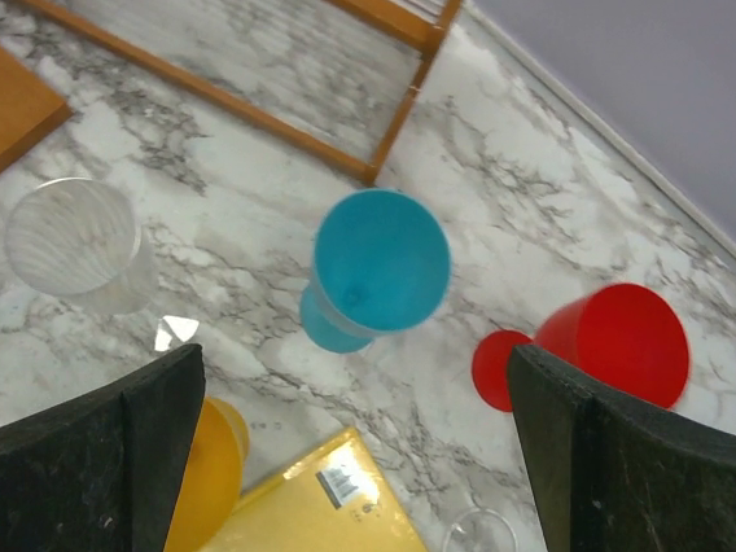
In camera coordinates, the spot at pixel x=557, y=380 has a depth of eleven centimetres.
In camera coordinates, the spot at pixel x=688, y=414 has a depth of forty-nine centimetres.
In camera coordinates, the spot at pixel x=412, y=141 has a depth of fifty centimetres.
